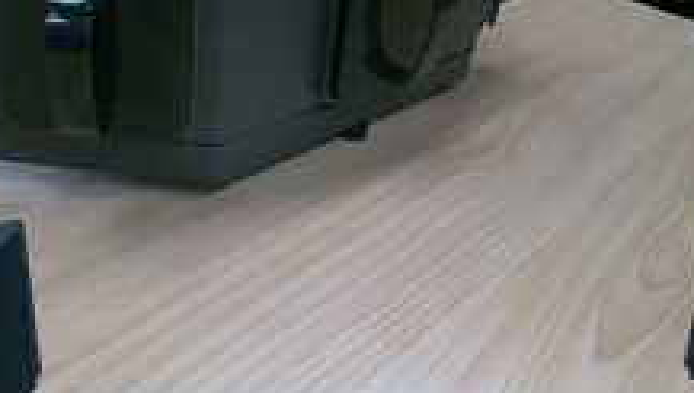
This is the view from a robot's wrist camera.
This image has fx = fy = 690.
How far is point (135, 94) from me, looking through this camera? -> Roughly 26.7 centimeters from the viewpoint.
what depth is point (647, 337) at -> Point (647, 337) sits about 27.4 centimeters away.
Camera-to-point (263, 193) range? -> Approximately 31.6 centimeters.
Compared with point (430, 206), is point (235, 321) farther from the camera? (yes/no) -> no
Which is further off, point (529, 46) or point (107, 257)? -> Point (529, 46) is further.
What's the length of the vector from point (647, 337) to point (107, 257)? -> Somewhere around 21.0 centimeters.
